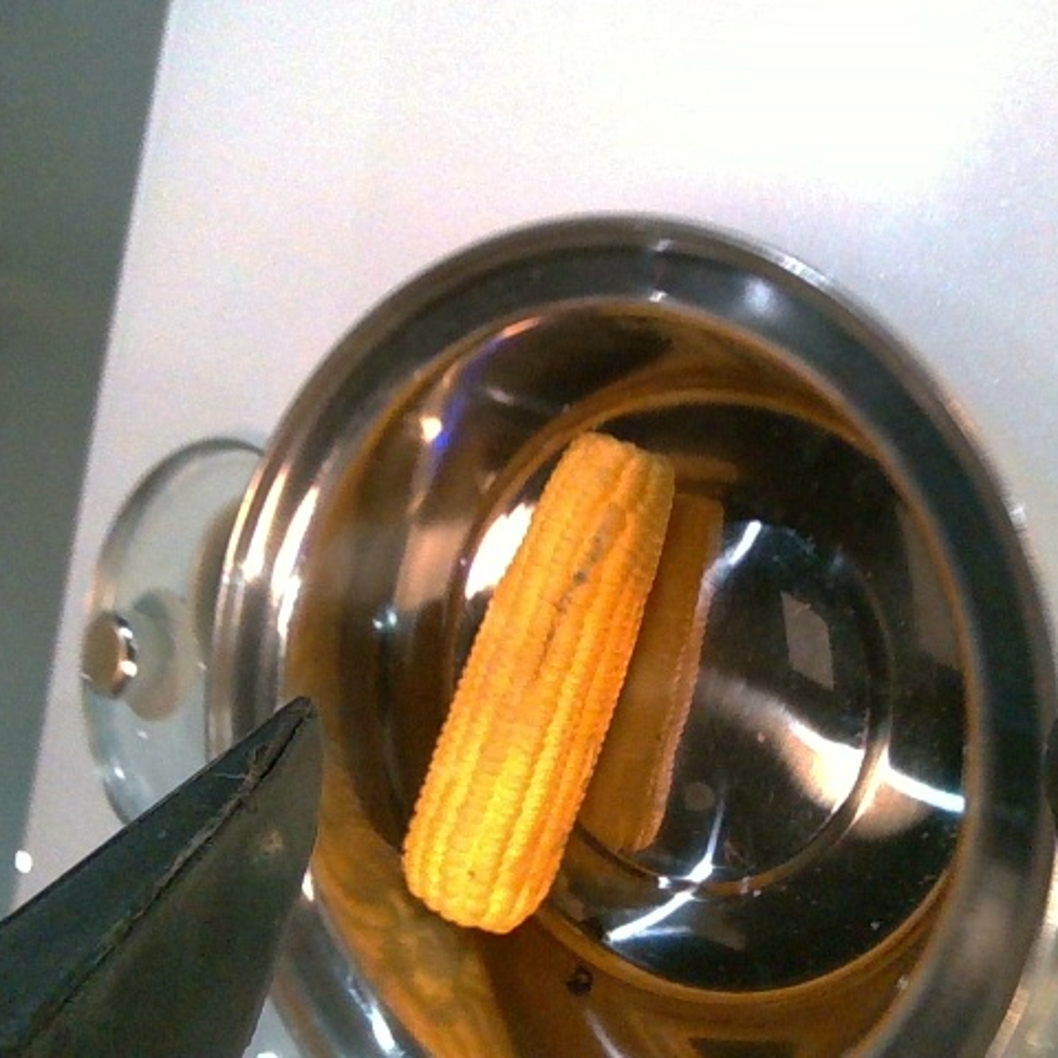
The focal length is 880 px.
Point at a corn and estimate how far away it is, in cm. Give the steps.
Pixel: (538, 684)
Edges: (457, 923), (622, 443)
Apparent size = sqrt((622 - 457)^2 + (923 - 443)^2) = 508 px
Real size ≈ 15.7 cm
Distance = focal length * real size / apparent size = 880 * 15.7 / 508 = 27.2 cm
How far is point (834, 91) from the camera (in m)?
0.328
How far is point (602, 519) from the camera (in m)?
0.269
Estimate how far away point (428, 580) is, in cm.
31.4
